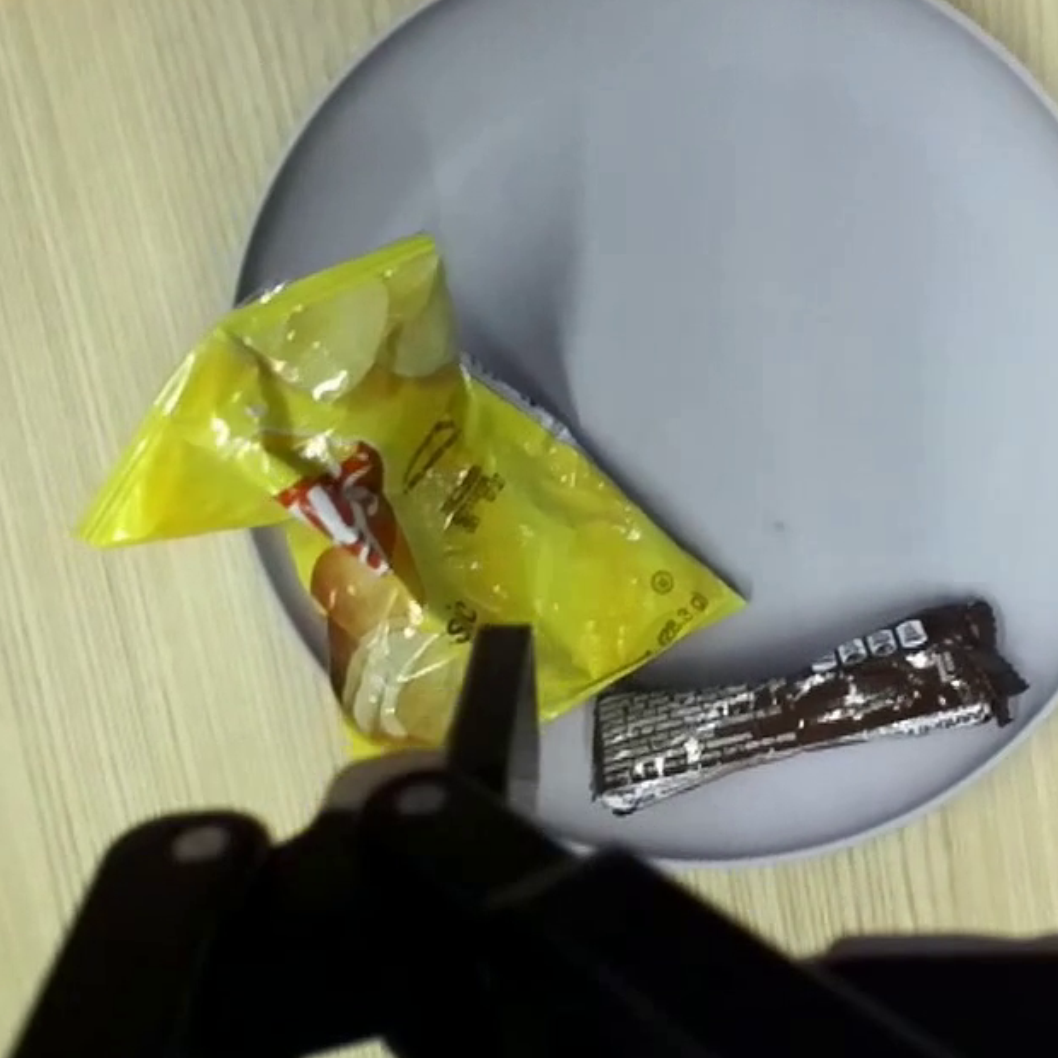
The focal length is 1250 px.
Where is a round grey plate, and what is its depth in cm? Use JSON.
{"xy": [797, 318], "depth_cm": 35.1}
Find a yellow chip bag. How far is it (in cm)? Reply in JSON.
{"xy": [441, 507], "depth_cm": 34.1}
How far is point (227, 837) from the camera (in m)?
0.109
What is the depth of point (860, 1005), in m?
0.081
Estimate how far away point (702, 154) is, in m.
0.347
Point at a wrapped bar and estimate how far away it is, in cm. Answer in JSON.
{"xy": [808, 702], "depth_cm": 36.7}
